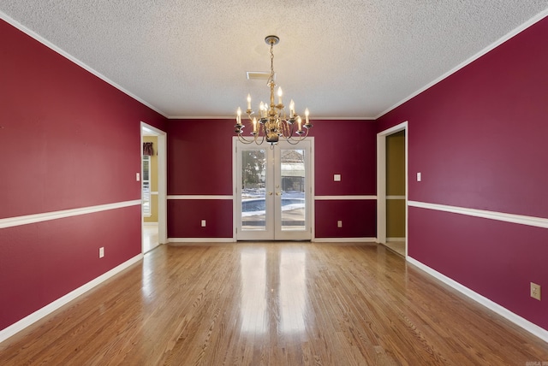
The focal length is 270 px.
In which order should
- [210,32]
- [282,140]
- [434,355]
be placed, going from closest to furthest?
[434,355]
[210,32]
[282,140]

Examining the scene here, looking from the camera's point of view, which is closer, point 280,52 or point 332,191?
point 280,52

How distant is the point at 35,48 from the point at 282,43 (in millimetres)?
2171

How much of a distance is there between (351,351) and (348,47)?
256 centimetres

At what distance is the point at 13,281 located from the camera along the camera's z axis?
84.2 inches

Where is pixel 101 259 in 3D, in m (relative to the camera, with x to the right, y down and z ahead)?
(-2.07, 0.92, 3.24)

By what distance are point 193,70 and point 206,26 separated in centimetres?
95

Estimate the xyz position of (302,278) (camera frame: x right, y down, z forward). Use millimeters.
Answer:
(355, 1181, 3342)

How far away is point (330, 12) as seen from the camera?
2.03 meters

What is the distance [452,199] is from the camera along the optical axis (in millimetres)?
3143

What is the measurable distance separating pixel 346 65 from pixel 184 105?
2.76m

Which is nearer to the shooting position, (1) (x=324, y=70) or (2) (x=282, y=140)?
(1) (x=324, y=70)

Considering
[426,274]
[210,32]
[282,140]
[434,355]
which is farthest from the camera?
[282,140]

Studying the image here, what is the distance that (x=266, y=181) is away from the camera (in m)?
5.33

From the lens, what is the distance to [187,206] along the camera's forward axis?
17.5 feet

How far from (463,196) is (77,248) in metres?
4.19

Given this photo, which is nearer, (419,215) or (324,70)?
(324,70)

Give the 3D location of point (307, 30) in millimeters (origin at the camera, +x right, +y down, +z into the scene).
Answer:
(284, -1282, 2266)

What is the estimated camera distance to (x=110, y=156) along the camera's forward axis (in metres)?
3.46

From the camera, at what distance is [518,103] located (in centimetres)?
230

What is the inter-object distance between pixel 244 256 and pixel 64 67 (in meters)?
3.28

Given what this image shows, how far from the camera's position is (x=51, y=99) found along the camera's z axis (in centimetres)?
254

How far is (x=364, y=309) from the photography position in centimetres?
253
